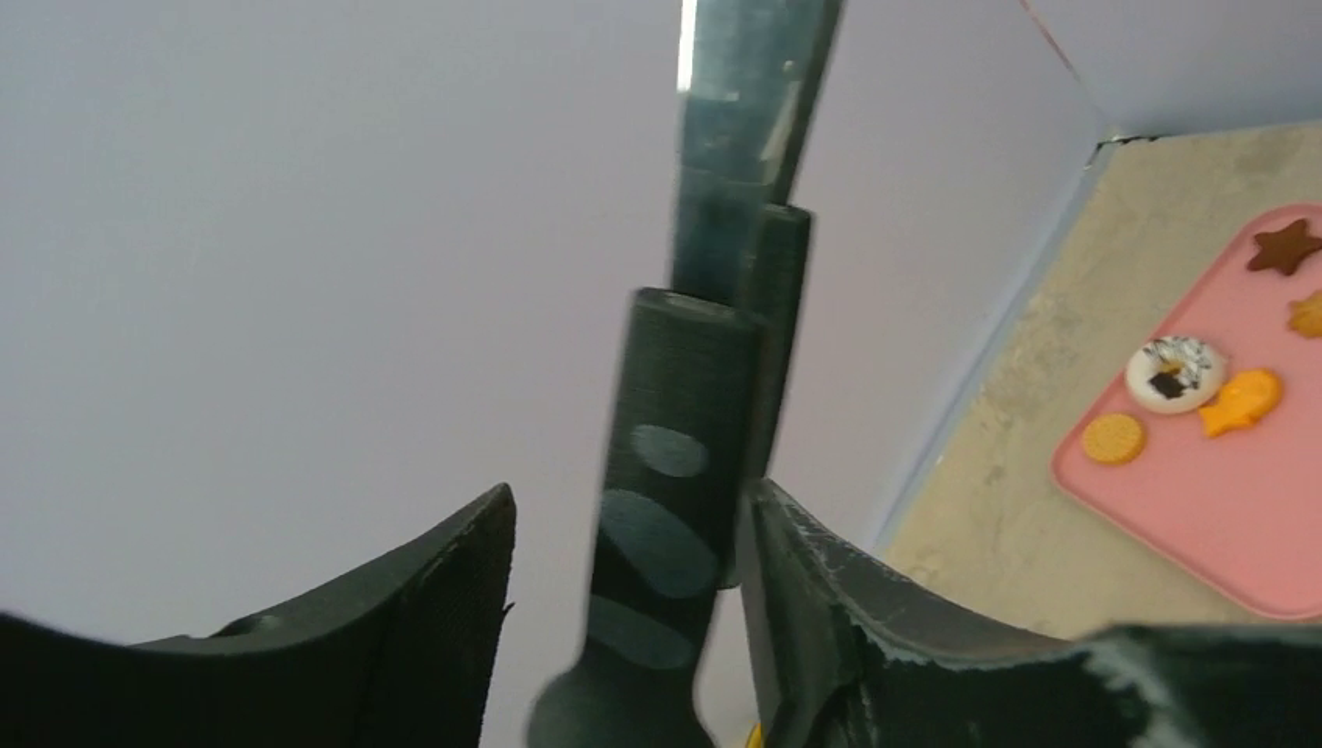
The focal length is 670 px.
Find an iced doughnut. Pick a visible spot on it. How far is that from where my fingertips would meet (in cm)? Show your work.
Where the fingertips would meet: at (635, 493), depth ≈ 14.8 cm
Iced doughnut: at (1177, 365), depth ≈ 54.5 cm
Forward = object depth − fingertip depth = 54.5 − 14.8 = 39.7 cm
Right of the fingertips ≈ 42.4 cm
Down from the fingertips ≈ -3.7 cm
Straight-line distance = √(forward² + right² + down²) = √(39.7² + 42.4² + (-3.7)²) = 58.2 cm
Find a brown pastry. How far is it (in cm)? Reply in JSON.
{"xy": [1286, 245], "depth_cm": 54.6}
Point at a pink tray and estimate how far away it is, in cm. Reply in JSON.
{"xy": [1213, 497], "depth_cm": 50.4}
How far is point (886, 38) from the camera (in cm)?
65.0
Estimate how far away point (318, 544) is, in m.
0.535
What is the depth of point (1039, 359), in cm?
68.6
